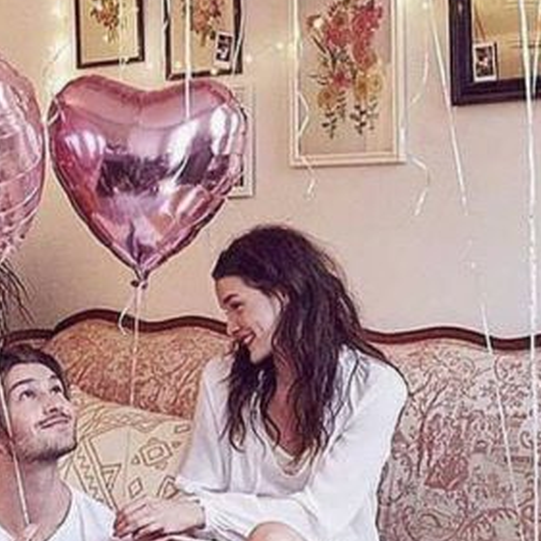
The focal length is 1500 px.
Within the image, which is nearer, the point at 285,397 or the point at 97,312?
the point at 285,397

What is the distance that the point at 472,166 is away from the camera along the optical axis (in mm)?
3166

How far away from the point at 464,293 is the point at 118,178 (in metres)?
1.12

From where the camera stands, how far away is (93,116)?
2.27 m

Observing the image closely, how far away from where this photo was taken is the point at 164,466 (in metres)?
3.06

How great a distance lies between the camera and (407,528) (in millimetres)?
2968

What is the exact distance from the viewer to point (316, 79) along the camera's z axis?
3.41 metres

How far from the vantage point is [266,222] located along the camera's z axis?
354cm

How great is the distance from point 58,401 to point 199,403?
44 cm

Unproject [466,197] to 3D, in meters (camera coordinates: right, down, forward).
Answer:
(0.41, -0.15, 3.17)

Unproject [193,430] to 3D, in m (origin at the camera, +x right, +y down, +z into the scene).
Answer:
(-0.14, 0.30, 2.81)

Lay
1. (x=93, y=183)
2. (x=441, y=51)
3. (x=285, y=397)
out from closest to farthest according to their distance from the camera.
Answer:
(x=93, y=183) < (x=285, y=397) < (x=441, y=51)

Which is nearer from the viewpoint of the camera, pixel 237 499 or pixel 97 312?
pixel 237 499

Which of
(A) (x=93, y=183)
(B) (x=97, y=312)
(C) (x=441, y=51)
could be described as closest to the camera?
(A) (x=93, y=183)

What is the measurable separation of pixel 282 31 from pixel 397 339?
0.79m

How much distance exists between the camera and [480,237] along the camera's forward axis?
315cm

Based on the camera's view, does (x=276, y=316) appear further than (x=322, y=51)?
No

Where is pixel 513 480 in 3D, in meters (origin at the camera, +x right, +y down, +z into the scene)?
(0.45, 0.39, 2.86)

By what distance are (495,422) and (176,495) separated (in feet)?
2.20

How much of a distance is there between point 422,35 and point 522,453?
93 centimetres

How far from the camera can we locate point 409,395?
121 inches

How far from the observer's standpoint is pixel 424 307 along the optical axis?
10.6 ft

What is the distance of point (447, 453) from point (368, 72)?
34.6 inches
